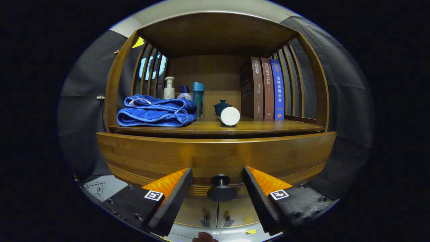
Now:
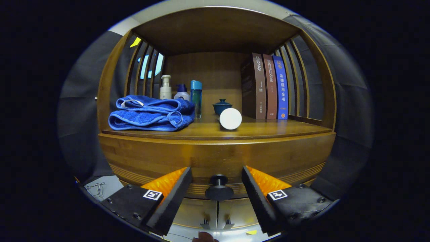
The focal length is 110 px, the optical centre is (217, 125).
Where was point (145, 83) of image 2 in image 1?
[150, 84]
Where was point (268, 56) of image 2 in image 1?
[266, 59]
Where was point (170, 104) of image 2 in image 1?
[176, 103]
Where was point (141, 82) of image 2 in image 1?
[146, 83]
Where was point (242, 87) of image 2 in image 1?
[241, 89]
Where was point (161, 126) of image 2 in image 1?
[168, 122]
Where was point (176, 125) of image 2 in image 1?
[182, 121]
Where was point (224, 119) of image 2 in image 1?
[224, 117]
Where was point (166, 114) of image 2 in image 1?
[172, 112]
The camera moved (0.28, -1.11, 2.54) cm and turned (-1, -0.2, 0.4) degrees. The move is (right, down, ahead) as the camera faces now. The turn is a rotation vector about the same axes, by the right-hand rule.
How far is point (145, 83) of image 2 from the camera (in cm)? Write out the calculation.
Same point in image 1: (150, 84)
Lens distortion: too large to triangulate
Estimated depth: about 31.7 cm
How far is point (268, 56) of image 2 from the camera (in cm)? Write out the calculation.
Same point in image 1: (266, 59)
Lens distortion: too large to triangulate
Estimated depth: about 28.5 cm
